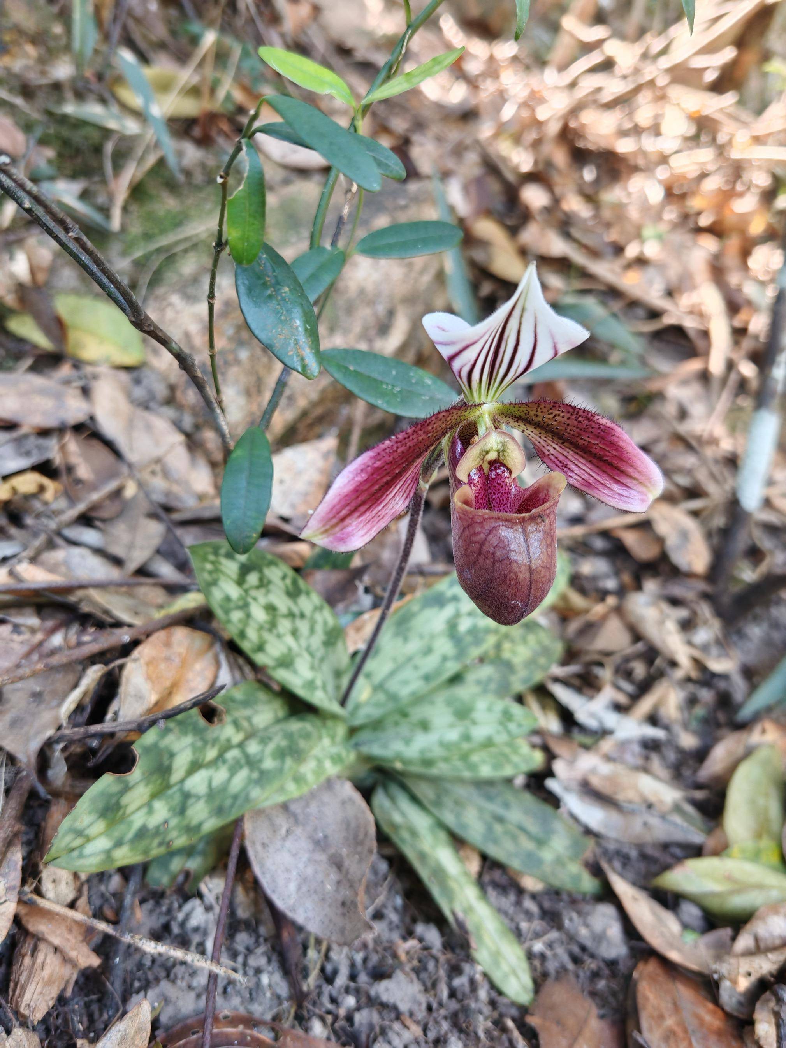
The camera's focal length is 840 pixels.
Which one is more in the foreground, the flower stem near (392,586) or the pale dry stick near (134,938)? the pale dry stick
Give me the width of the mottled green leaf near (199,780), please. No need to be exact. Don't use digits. thirty-seven millimetres
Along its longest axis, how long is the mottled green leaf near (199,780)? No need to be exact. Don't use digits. one hundred one millimetres
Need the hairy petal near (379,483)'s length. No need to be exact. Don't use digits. sixty-one millimetres
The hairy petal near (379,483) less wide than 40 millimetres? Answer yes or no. yes
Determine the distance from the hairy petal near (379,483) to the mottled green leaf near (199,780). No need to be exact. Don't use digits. one hundred ten millimetres
